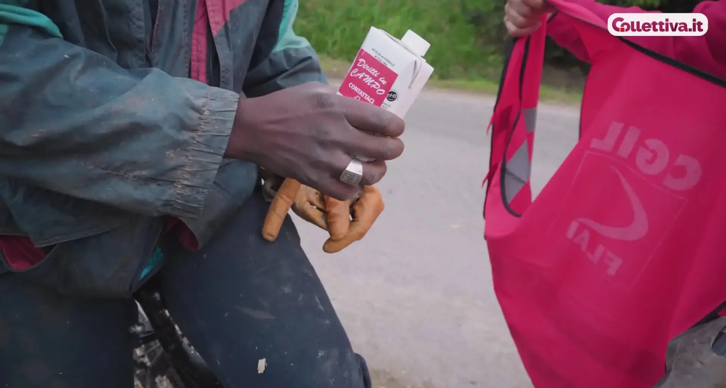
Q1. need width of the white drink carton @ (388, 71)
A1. 7.1 cm

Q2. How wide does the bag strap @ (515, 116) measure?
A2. 5.1 cm

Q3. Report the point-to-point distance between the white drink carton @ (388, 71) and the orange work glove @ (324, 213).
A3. 22.7 cm

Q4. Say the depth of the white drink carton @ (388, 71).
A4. 72.9 cm

